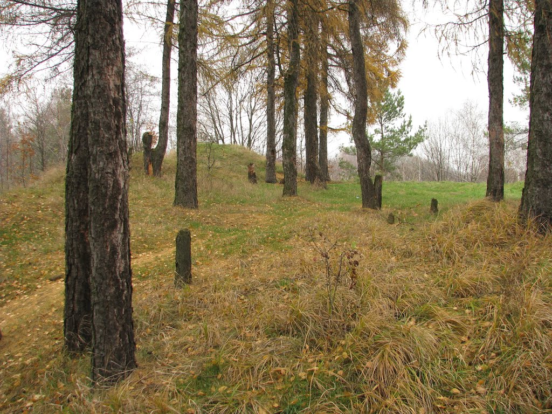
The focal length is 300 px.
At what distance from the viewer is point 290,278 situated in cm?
412

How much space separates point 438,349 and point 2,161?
1753 inches

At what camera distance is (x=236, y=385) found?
8.02 feet

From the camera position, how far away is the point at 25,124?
912 inches

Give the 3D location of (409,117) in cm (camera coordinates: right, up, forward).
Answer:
(1231, 820, 2802)

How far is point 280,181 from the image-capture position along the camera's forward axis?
15.5 meters

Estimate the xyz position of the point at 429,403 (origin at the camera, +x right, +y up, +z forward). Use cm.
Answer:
(109, -140, 217)

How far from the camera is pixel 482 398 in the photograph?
7.06 ft

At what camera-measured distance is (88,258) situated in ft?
9.93

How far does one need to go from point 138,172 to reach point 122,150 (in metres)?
11.5

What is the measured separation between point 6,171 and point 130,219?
34.2 meters

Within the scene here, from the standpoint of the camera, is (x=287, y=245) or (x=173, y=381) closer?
(x=173, y=381)

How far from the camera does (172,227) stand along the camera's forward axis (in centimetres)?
732

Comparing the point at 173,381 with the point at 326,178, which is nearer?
the point at 173,381

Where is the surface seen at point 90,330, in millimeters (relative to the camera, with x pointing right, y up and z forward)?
(-1894, -1262, 3109)

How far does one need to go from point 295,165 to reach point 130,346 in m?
8.96

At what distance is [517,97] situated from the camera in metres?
15.3

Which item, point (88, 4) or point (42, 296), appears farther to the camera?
point (42, 296)

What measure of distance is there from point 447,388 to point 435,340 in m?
0.41

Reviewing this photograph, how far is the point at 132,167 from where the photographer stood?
13727 mm

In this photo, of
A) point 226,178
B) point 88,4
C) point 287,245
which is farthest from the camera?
point 226,178

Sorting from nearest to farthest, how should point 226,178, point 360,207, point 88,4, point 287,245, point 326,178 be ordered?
point 88,4
point 287,245
point 360,207
point 226,178
point 326,178

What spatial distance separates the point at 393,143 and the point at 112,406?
29.5 metres
